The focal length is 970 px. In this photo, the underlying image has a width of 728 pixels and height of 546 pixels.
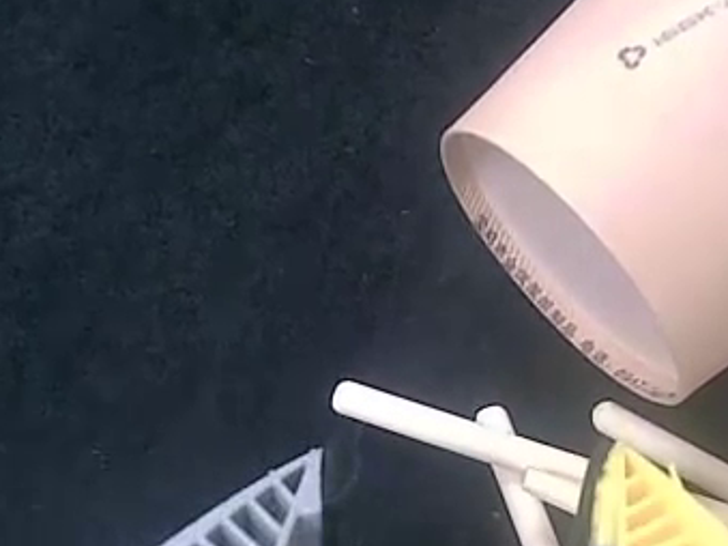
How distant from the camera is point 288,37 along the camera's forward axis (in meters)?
0.199

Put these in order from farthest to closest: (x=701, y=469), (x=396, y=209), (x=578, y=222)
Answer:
(x=396, y=209) > (x=701, y=469) > (x=578, y=222)

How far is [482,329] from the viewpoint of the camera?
0.174m

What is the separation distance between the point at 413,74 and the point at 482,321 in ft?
0.173

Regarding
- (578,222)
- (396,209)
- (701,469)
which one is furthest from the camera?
(396,209)

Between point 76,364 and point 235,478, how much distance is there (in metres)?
0.036

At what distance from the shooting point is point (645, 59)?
12.7cm

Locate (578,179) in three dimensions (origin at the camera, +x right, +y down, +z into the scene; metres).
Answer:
(0.027, -0.012, 0.123)

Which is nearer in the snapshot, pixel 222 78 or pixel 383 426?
pixel 383 426

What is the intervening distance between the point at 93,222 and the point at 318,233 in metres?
0.042

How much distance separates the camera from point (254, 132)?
0.629 ft

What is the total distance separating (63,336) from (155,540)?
0.136ft

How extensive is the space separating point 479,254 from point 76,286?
7.4cm

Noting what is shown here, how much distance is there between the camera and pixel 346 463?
0.546ft

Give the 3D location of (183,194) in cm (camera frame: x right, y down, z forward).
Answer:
(-3.4, -1.5, 18.8)

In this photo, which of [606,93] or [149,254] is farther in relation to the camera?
[149,254]

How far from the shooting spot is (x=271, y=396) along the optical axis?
17.2 centimetres

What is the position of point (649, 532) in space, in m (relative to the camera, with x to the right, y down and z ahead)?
(0.033, 0.030, 0.111)

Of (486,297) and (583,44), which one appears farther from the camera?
(486,297)

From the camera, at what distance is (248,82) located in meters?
0.196

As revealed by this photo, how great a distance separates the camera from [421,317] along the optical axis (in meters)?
0.176

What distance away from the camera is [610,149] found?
4.88 inches

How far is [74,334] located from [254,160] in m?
0.046
